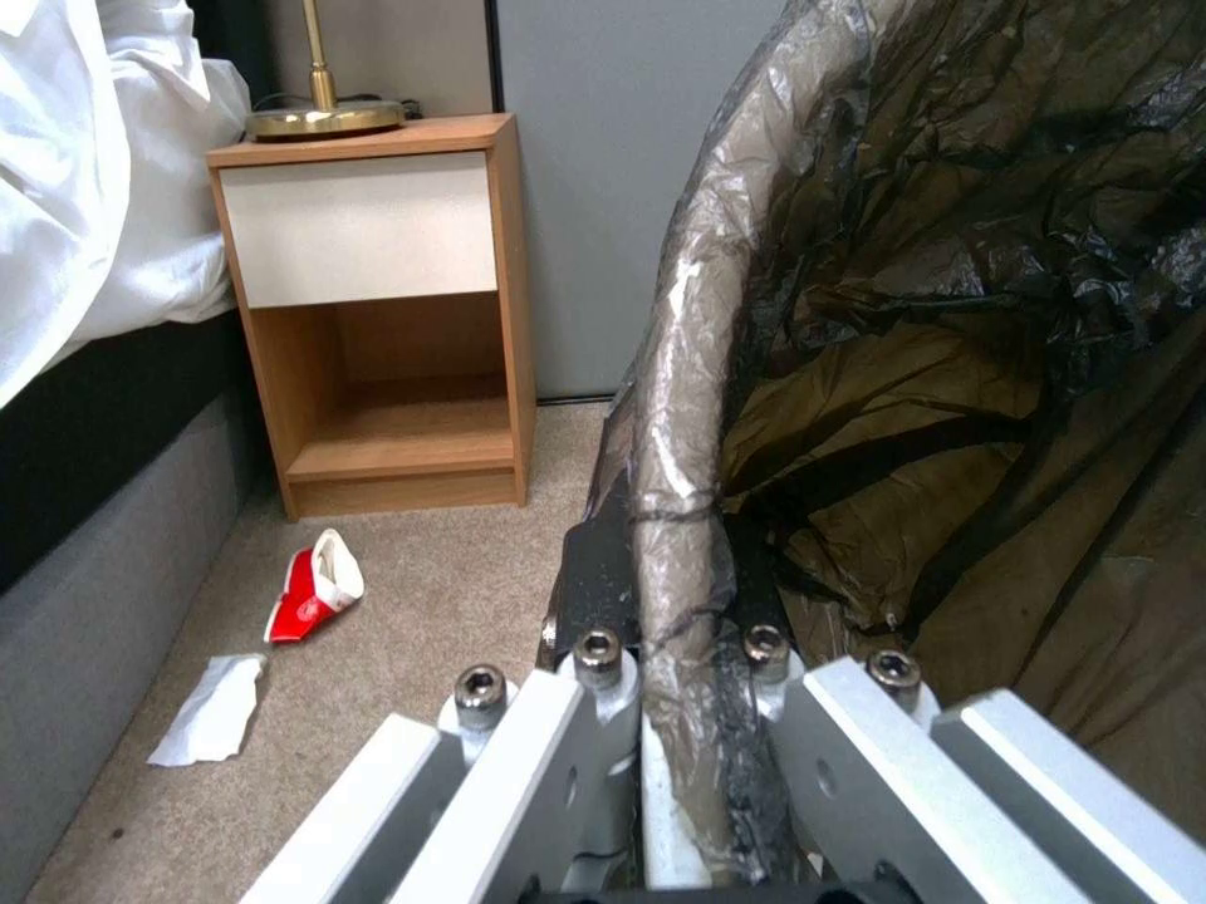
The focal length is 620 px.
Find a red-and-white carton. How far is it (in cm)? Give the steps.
Pixel: (313, 589)
Edge pixels: (287, 568), (327, 622)
Apparent size = sqrt((327 - 287)**2 + (622 - 568)**2) = 67 px
True size ~ 9.7 cm
Distance from the camera = focal length * true size / apparent size = 620 * 9.7 / 67 = 89.8 cm
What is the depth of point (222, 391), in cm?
90.8
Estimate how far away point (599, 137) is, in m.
1.098
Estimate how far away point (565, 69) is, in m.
1.060
